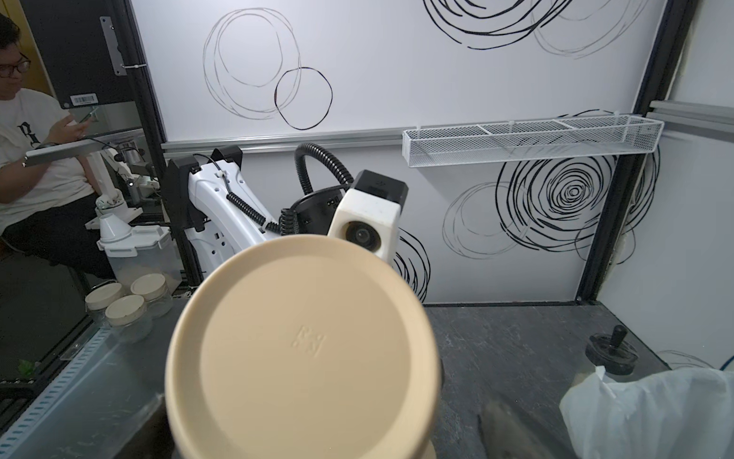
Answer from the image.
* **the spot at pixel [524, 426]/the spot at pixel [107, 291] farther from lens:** the spot at pixel [107, 291]
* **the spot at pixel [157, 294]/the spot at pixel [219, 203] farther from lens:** the spot at pixel [157, 294]
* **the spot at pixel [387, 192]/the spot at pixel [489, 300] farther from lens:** the spot at pixel [489, 300]
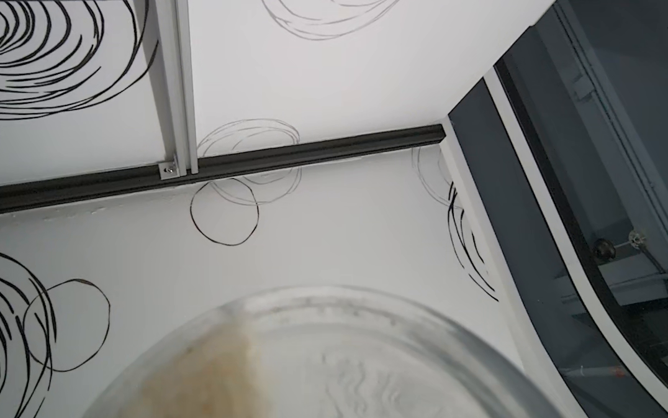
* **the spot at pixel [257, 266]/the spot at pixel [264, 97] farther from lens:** the spot at pixel [257, 266]
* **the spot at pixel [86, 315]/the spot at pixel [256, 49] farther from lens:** the spot at pixel [86, 315]
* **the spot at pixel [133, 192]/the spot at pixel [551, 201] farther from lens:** the spot at pixel [551, 201]
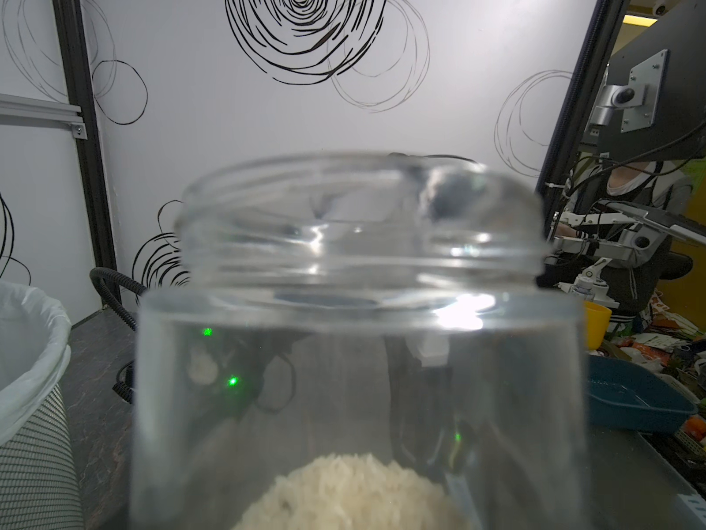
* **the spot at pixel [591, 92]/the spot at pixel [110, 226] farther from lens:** the spot at pixel [110, 226]
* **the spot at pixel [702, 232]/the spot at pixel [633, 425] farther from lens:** the spot at pixel [633, 425]
